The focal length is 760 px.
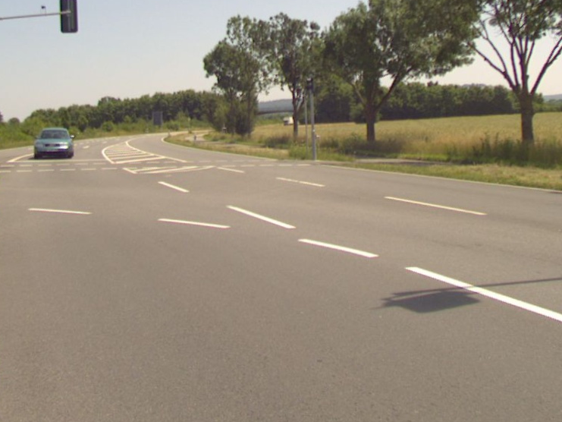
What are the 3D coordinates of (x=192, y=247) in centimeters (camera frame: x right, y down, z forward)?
(-109, 42, 927)

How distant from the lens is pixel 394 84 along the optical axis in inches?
1590

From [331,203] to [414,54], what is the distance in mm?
26904

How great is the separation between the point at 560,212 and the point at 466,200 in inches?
97.0

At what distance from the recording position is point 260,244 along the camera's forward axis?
373 inches

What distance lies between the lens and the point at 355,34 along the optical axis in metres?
40.2

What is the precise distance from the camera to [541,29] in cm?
2842

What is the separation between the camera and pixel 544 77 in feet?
102

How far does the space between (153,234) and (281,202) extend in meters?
4.92

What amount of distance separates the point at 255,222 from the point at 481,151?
23.2 meters

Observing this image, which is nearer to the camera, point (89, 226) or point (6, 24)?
point (89, 226)

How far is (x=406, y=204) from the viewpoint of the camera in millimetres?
14314

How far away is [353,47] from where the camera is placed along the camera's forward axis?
4613 cm

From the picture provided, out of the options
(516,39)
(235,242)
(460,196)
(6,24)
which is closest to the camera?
(235,242)

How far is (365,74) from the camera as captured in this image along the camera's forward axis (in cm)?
4043

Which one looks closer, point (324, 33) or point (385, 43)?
point (385, 43)

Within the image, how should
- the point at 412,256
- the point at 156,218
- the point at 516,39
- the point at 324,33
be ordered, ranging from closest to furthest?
the point at 412,256, the point at 156,218, the point at 516,39, the point at 324,33

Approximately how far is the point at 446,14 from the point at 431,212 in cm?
2383

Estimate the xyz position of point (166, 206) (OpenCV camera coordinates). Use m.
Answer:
(-2.19, -0.09, 14.30)

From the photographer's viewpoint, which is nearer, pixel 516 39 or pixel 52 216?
pixel 52 216

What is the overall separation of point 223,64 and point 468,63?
100ft

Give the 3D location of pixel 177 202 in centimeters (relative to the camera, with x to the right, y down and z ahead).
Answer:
(-208, -18, 1515)

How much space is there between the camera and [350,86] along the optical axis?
50331 mm
